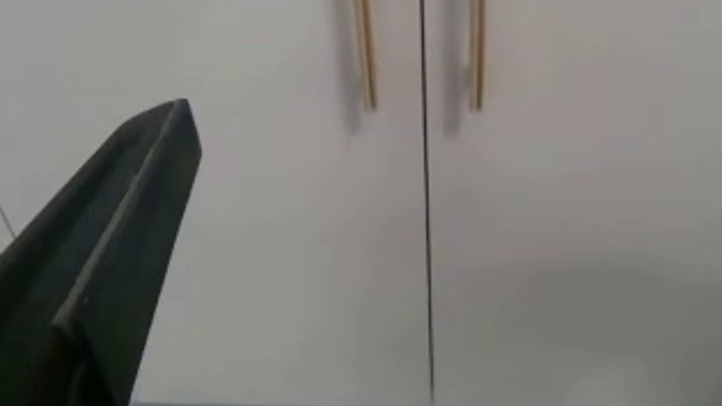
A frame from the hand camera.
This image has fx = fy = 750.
camera-nearest of the cabinet doors at [656, 122] and the surface at [356, 14]: surface at [356, 14]
the surface at [214, 244] distance to camera (millimeters): 682
the surface at [558, 166] depth (millimeters): 589
